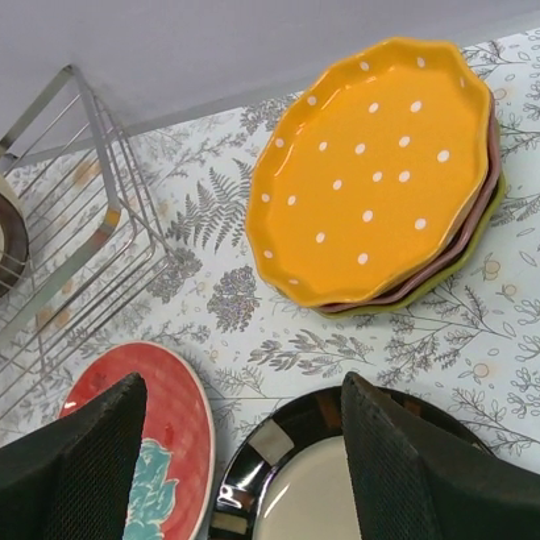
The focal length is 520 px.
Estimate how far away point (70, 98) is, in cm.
64.4
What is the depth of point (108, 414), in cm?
11.0
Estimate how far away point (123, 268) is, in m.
0.578
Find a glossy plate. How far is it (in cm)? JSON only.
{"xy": [370, 171], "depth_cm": 36.1}
